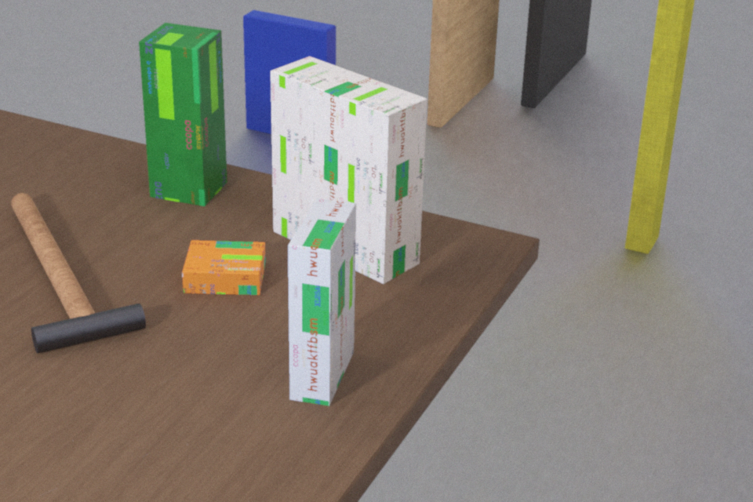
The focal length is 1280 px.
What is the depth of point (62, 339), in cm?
127.3
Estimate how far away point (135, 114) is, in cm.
398.2
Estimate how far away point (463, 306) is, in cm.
137.3
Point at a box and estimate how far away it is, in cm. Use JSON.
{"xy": [183, 112], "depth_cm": 150.1}
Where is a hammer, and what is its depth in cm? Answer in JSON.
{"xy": [69, 292], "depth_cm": 133.3}
